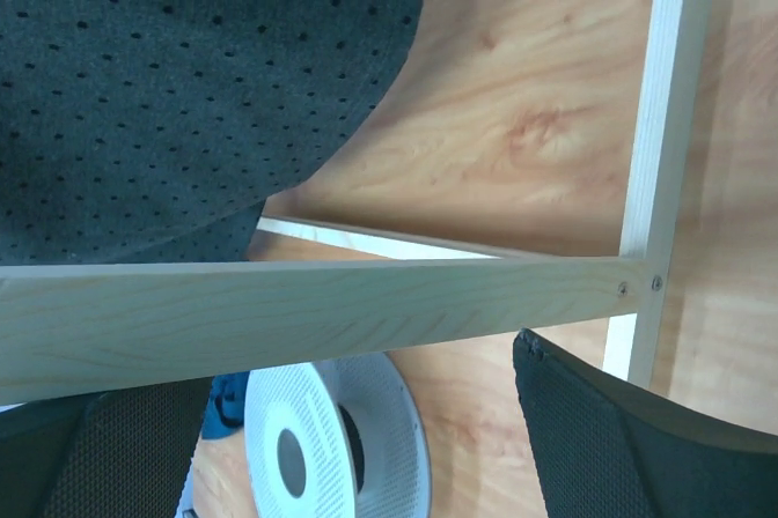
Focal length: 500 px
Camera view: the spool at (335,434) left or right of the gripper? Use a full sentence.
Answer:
With the gripper as reference, the spool at (335,434) sits to the left.
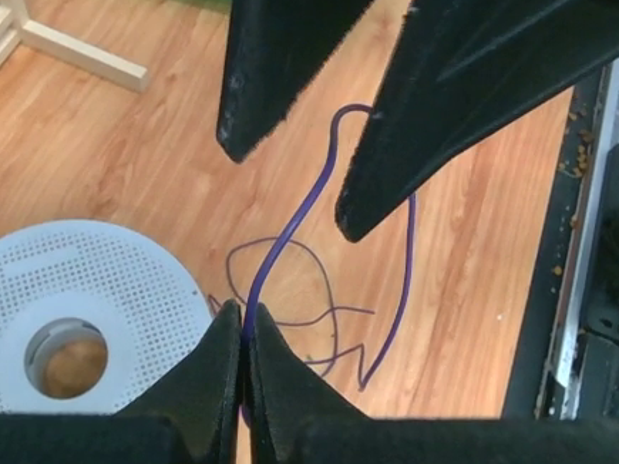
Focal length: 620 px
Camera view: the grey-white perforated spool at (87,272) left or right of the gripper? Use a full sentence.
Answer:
With the gripper as reference, the grey-white perforated spool at (87,272) sits to the left.
